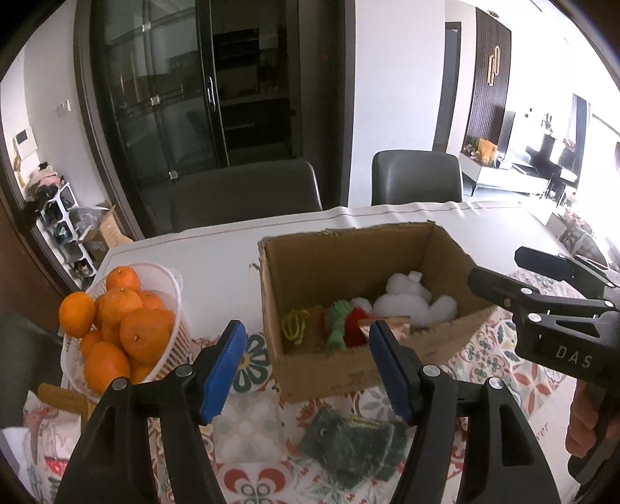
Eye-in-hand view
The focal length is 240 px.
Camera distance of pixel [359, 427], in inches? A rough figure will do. 9
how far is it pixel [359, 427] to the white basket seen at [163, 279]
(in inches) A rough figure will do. 14
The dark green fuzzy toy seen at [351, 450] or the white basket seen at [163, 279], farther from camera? white basket
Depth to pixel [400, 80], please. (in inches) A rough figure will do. 38
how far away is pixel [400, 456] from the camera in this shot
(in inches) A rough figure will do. 8
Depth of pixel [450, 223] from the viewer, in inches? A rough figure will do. 21
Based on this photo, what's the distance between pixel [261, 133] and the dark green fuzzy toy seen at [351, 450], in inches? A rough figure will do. 126
